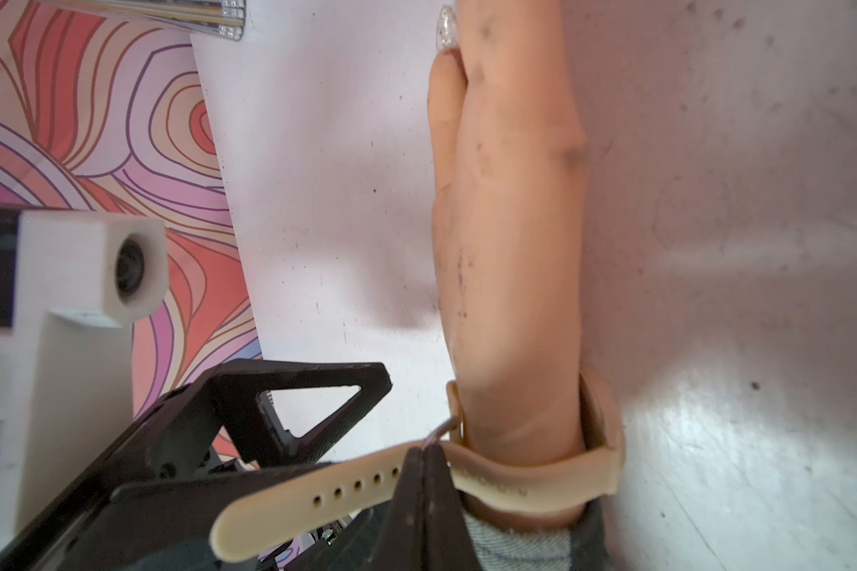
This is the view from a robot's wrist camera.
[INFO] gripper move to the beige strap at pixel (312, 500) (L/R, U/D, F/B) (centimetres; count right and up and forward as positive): (-3.3, -0.2, -0.9)
